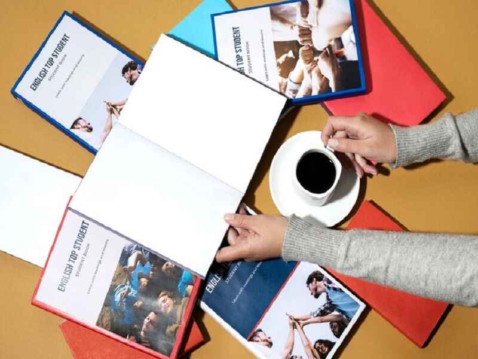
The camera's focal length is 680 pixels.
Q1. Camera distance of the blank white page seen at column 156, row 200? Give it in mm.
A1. 1010 mm, roughly.

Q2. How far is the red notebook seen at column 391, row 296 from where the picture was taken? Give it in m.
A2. 1.022 m, roughly.

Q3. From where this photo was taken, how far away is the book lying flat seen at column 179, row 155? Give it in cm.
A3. Approximately 102.4 cm.

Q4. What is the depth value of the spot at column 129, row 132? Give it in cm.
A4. 102.3 cm, roughly.

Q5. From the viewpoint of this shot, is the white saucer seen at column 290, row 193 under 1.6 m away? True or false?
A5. true

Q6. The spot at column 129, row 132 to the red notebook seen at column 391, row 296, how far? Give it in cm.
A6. roughly 46.1 cm

